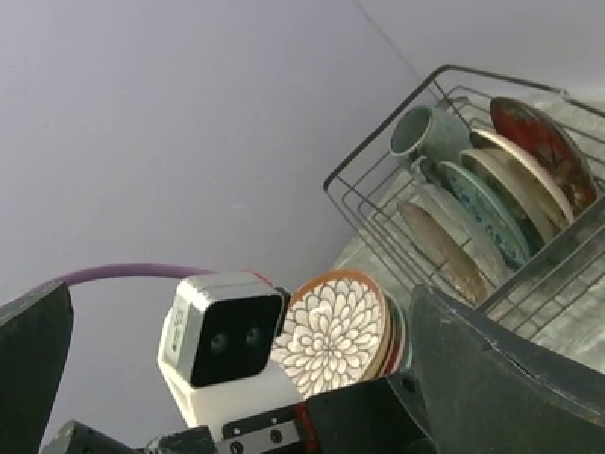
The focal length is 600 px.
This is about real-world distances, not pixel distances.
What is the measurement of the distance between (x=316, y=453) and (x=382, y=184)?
2.558 feet

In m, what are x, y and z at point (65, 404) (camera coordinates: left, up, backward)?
(0.339, -0.255, -0.829)

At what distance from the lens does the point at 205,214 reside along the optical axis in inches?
34.85

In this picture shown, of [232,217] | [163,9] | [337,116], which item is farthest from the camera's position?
[337,116]

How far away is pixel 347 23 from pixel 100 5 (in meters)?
0.384

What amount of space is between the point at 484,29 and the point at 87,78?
1.762 feet

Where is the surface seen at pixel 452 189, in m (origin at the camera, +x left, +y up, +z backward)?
(-0.160, 0.041, -0.652)

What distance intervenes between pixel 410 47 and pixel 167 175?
0.445 metres

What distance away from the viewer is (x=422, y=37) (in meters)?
0.927

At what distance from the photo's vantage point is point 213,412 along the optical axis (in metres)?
0.240

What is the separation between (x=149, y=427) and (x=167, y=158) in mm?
408

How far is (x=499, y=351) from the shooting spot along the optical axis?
0.332ft

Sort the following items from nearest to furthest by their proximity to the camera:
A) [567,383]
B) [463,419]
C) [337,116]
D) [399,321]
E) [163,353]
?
1. [567,383]
2. [463,419]
3. [163,353]
4. [399,321]
5. [337,116]

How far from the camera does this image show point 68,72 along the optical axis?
0.766 metres

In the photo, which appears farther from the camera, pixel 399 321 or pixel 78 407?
pixel 78 407

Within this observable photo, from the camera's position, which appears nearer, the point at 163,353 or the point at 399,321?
the point at 163,353

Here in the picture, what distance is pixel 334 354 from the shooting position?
2.441 feet

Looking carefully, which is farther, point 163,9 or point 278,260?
point 278,260

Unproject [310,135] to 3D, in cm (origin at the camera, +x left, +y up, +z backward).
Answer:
(-1.1, 14.4, -94.8)

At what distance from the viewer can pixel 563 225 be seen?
0.610m

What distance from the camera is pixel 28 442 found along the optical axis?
0.119 meters

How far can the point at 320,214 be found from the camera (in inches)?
38.48

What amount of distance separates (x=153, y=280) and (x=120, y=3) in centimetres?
38.7
